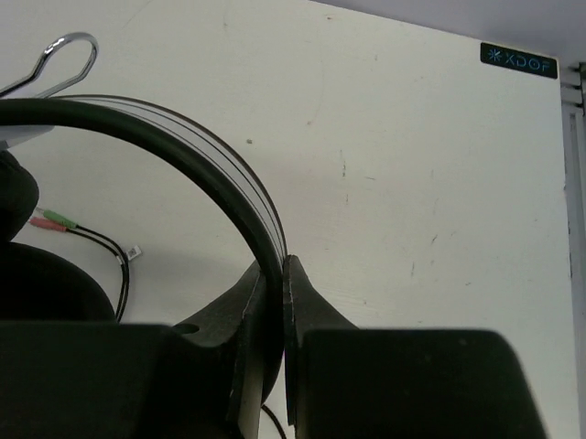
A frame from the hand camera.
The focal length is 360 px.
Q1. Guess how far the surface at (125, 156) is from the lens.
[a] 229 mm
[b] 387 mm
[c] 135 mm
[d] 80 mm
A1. b

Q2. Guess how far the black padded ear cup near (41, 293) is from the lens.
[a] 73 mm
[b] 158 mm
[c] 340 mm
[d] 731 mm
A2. b

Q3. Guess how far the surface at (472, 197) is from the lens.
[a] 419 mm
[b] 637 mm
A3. a

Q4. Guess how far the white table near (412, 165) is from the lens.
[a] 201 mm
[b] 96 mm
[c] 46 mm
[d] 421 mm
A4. d

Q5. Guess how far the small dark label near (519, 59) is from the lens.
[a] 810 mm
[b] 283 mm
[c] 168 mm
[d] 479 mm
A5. d

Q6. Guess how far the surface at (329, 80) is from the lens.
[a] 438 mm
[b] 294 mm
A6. a

